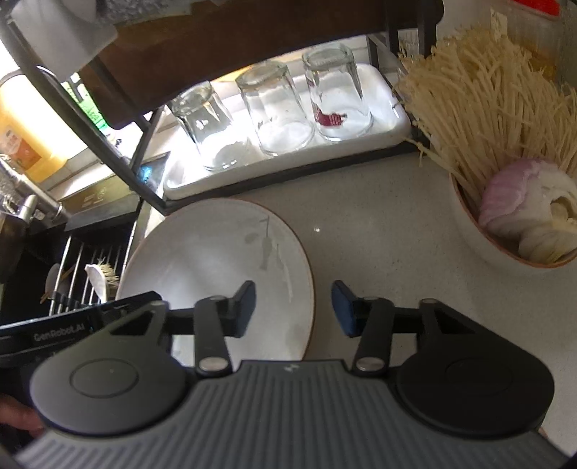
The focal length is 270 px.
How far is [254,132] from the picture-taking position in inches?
11.68

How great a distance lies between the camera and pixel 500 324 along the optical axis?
0.142 meters

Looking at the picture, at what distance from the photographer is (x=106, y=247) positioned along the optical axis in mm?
378

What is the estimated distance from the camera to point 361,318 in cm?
8.9

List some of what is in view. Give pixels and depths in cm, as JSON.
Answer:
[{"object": "bench", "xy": [379, 217], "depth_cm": 21.6}]

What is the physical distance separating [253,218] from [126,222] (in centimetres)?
24.0

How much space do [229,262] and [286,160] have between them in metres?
0.109

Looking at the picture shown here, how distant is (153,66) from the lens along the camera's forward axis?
0.690 feet

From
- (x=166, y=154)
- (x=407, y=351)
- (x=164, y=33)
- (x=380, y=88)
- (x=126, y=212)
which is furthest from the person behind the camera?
(x=166, y=154)

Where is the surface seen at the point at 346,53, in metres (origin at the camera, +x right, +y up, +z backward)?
(0.051, 0.159, -0.212)

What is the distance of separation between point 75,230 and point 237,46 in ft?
1.372

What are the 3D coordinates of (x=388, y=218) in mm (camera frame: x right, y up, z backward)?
(81, 3, -212)

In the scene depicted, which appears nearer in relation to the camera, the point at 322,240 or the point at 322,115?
the point at 322,240

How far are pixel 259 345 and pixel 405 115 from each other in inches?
9.68

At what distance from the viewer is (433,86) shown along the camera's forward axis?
13.0 centimetres

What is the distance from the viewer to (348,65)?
216 millimetres

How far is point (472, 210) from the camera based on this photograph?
13.6 centimetres

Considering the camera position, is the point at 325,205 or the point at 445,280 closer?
the point at 445,280
